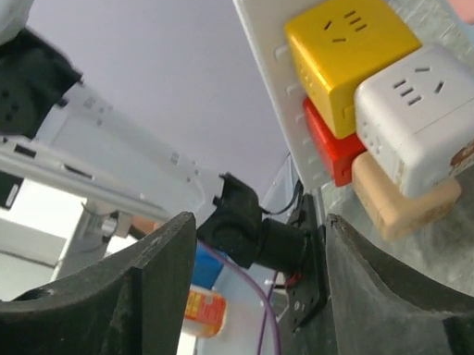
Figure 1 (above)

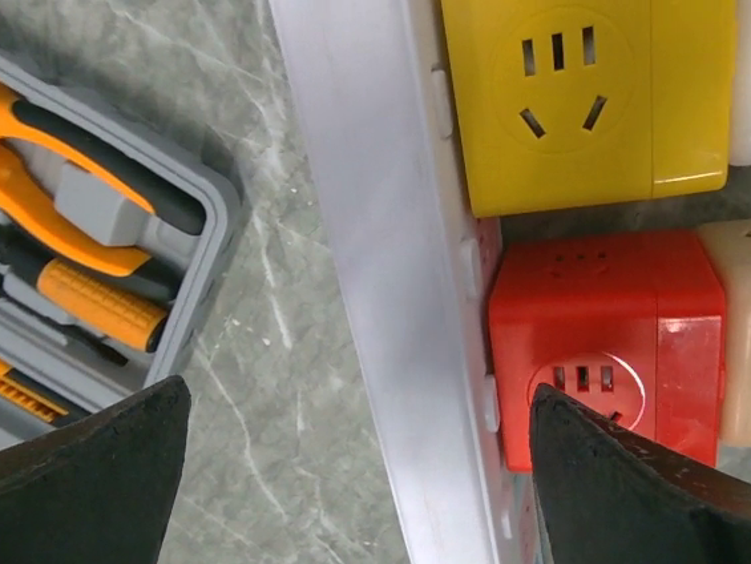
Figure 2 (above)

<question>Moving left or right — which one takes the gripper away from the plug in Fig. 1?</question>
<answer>left</answer>
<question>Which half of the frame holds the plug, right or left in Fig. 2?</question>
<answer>right</answer>
